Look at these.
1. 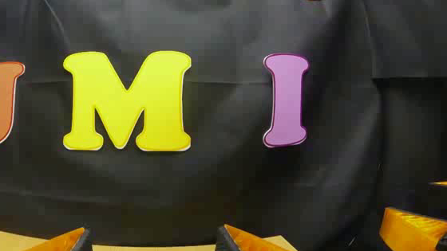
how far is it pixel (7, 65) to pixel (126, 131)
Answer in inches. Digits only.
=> 16.4
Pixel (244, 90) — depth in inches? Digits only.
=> 26.4
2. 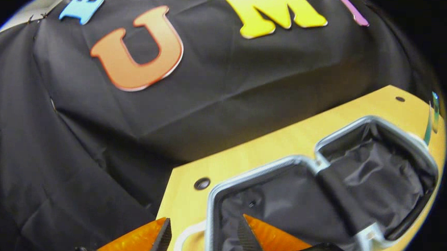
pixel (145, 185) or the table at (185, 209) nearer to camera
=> table at (185, 209)
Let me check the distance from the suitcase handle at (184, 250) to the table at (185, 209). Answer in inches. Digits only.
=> 5.0
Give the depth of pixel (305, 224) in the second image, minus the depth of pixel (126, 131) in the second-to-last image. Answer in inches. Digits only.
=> -15.9
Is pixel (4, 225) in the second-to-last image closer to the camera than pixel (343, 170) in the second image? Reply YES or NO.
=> NO
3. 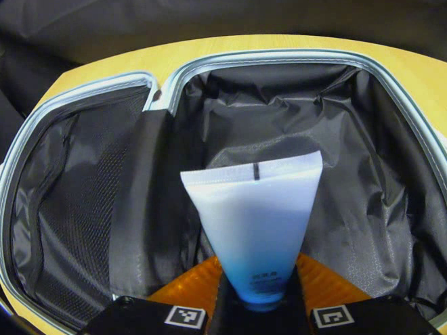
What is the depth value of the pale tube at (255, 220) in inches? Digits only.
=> 2.8
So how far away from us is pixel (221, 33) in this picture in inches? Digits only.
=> 13.9
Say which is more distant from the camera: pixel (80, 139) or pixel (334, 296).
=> pixel (80, 139)
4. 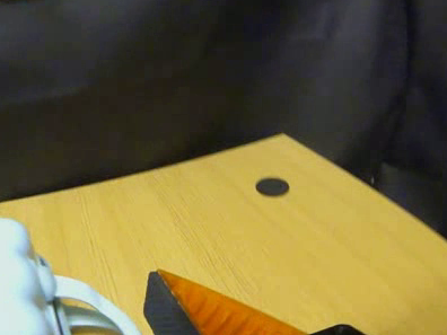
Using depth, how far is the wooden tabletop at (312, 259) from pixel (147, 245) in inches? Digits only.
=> 8.1
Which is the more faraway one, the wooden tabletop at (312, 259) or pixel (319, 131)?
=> pixel (319, 131)
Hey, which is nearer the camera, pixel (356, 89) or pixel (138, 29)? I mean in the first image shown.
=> pixel (138, 29)
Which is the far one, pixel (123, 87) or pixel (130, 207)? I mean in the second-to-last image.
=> pixel (123, 87)
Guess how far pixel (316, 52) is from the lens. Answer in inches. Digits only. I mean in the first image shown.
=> 29.1
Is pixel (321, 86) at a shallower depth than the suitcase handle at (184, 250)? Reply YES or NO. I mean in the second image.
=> NO
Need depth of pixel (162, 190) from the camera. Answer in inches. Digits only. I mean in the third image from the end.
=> 23.4
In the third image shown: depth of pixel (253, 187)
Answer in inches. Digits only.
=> 2.6
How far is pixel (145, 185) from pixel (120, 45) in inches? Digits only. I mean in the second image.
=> 23.7
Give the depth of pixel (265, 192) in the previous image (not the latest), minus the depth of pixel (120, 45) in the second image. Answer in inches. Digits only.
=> -13.4
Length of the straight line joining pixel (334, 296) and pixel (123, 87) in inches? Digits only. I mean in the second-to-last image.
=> 10.6
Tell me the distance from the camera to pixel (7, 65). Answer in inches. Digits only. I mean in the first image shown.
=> 19.7
